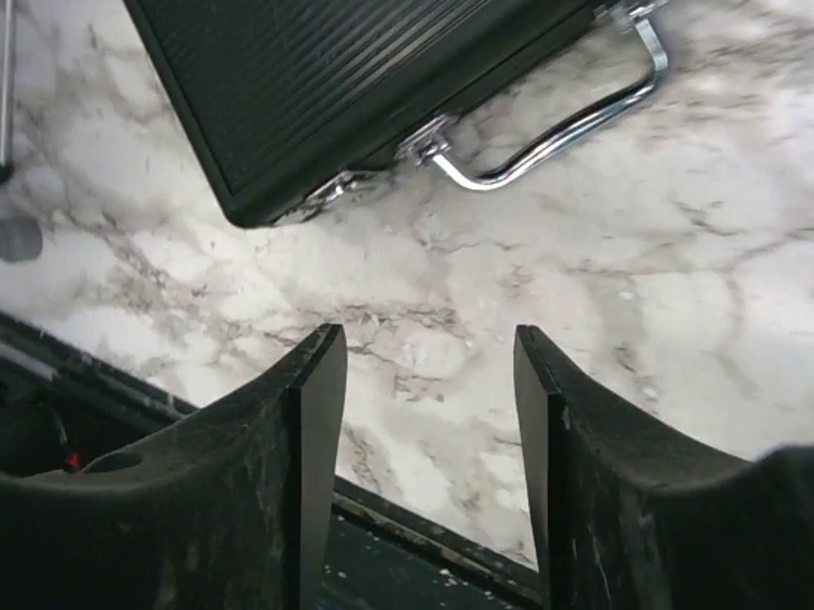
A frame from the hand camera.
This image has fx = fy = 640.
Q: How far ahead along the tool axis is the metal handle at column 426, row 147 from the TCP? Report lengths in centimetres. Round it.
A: Roughly 14 centimetres ahead of the tips.
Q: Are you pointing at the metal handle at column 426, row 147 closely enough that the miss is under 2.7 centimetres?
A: No
